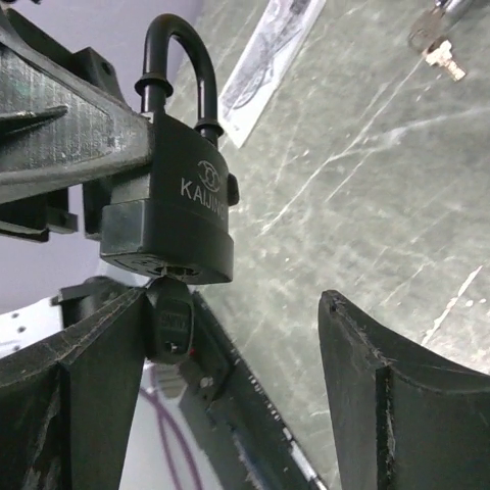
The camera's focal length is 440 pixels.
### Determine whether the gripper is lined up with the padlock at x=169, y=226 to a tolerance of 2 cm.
No

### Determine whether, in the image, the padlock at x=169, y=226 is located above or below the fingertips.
Above

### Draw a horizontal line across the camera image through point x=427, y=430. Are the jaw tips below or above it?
Above

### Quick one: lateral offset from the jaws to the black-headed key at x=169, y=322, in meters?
0.021 m to the left

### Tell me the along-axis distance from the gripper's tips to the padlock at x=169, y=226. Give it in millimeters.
9 mm

